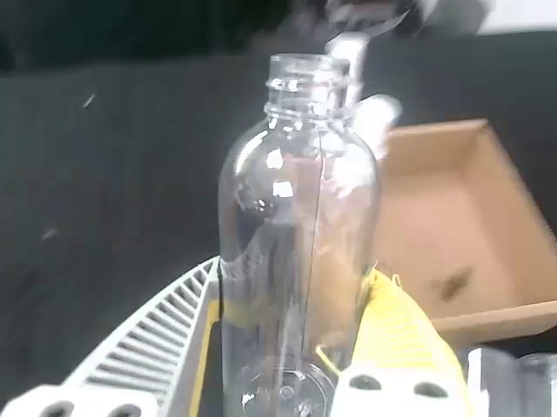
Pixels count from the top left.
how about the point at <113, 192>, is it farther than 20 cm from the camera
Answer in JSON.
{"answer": true}

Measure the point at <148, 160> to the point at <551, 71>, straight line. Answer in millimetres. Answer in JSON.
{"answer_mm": 449}

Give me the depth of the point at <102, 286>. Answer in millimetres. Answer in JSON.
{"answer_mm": 304}

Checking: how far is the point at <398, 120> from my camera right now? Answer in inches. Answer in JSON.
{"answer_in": 16.0}

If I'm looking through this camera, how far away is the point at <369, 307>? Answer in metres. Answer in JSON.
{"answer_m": 0.107}

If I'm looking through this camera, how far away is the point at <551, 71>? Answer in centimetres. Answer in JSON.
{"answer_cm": 44.0}

